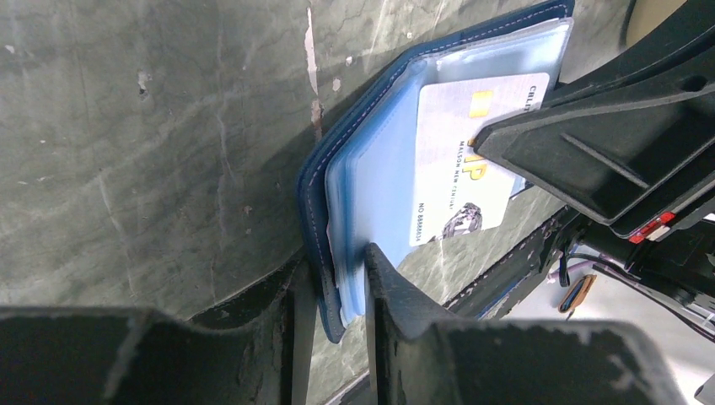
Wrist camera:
<question>Tell me by how much the spot at (537, 180) is farther from the camera than the open card holder at (378, 173). (in inches)</question>
<answer>The spot at (537, 180) sits 1.4in further back.</answer>
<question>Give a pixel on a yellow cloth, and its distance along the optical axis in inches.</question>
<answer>I can't see the yellow cloth here.</answer>
